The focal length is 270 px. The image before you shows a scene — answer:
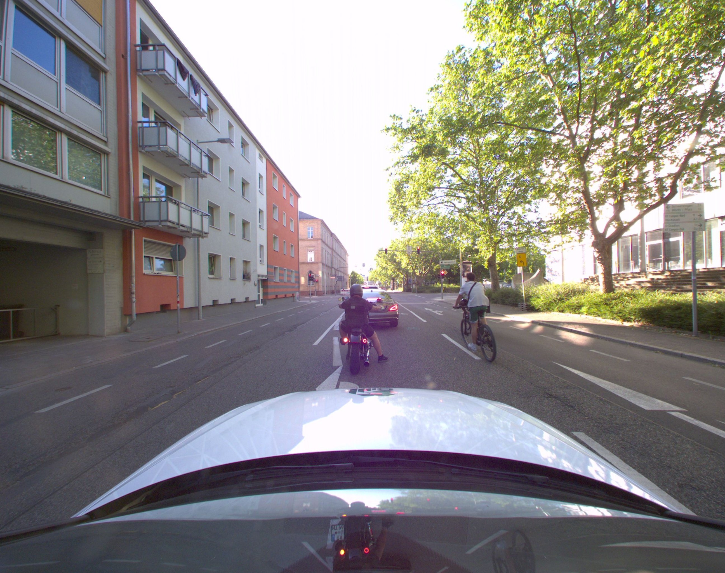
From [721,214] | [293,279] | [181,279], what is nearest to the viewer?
[181,279]

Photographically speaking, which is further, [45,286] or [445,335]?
[45,286]

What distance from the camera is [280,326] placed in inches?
449

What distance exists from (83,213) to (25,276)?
4437mm

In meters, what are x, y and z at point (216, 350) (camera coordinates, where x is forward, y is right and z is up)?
(7.13, -3.97, -1.69)

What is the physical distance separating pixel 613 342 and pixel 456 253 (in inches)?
1810

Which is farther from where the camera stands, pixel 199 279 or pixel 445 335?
pixel 199 279

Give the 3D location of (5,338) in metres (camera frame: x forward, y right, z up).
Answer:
(8.50, -11.35, -1.65)

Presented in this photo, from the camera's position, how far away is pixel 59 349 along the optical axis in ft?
23.4

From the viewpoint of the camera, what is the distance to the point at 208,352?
6.86 meters

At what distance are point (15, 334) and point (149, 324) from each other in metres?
3.22

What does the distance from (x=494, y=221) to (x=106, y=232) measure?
19.1 metres

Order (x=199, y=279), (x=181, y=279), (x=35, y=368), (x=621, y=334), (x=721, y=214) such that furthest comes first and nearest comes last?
(x=721, y=214)
(x=199, y=279)
(x=181, y=279)
(x=621, y=334)
(x=35, y=368)

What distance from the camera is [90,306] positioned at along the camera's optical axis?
889 centimetres

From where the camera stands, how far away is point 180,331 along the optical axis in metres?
9.87

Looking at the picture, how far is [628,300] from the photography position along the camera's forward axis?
9873 mm

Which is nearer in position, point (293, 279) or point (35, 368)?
point (35, 368)

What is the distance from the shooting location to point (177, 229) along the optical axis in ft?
34.3

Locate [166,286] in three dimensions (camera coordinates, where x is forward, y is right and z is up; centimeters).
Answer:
(1128, -836, -4)

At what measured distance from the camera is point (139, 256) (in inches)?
392

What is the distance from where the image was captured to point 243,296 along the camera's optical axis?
708 inches

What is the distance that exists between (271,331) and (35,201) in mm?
6696

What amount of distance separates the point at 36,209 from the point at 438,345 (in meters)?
10.7
